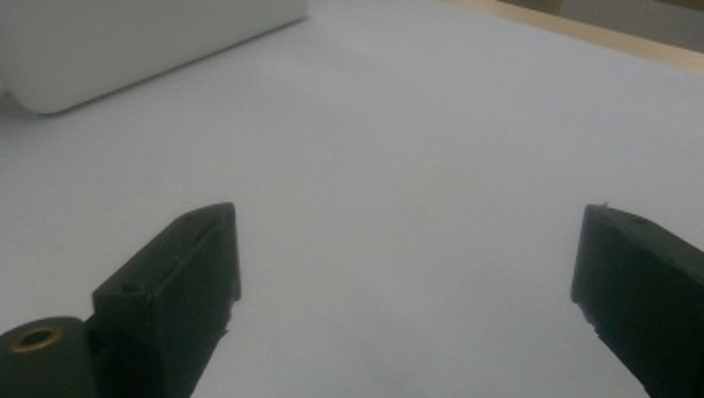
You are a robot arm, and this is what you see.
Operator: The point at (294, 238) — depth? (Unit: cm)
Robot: Its depth is about 23.3 centimeters.
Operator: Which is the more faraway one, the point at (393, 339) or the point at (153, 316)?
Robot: Looks like the point at (393, 339).
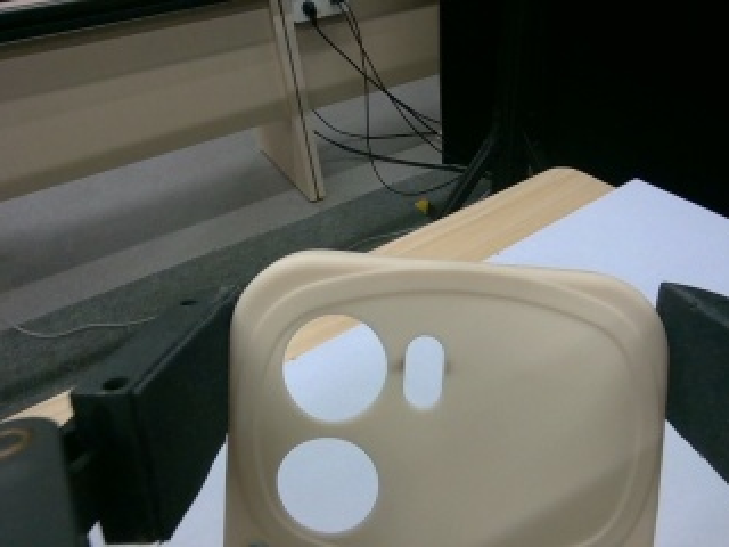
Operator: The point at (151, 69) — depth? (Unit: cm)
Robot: Its depth is about 134.5 centimeters.
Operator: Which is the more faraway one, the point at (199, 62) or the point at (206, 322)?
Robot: Looks like the point at (199, 62).
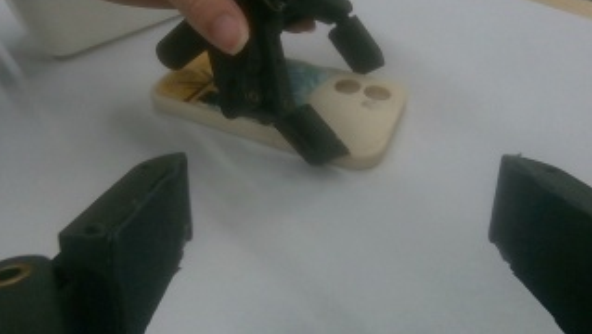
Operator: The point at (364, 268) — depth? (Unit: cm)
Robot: Its depth is about 19.3 centimeters.
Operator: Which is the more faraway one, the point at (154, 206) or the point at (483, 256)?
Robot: Looks like the point at (483, 256).
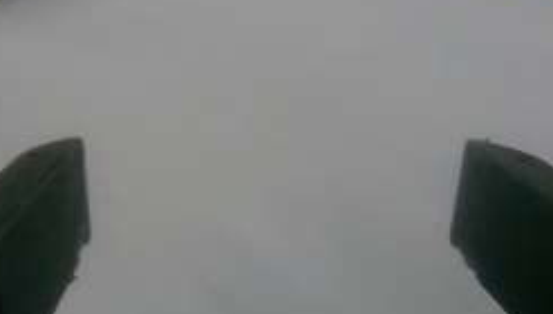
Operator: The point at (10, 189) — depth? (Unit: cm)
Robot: Its depth is about 7.3 centimeters.
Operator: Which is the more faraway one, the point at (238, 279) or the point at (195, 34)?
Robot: Looks like the point at (195, 34).
